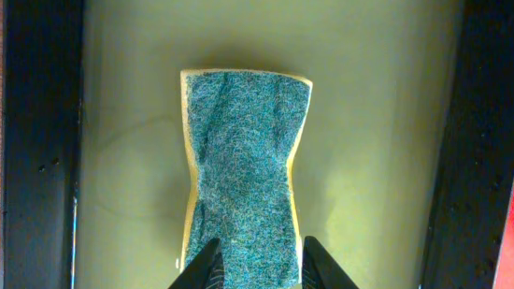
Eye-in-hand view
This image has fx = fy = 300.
Would a 3 cm advance of the TCP along its approach vector fall short of the sponge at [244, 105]?
a. No
b. Yes
Answer: b
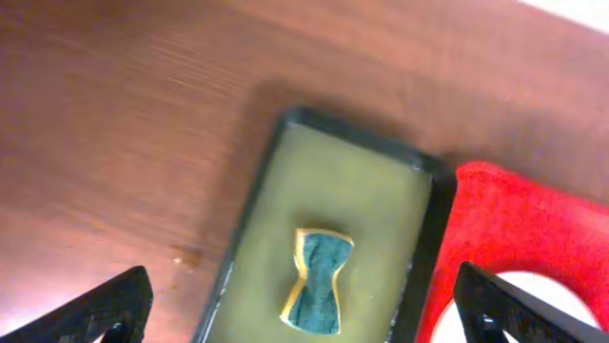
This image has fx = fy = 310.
Would a 8 cm advance of the TCP along its approach vector fall short of the green-topped sponge?
a. No
b. Yes
Answer: b
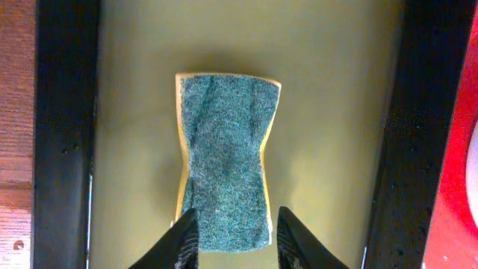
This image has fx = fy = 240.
Would a 2 cm advance of the TCP along its approach vector fall short of the sponge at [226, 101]?
a. No
b. Yes
Answer: b
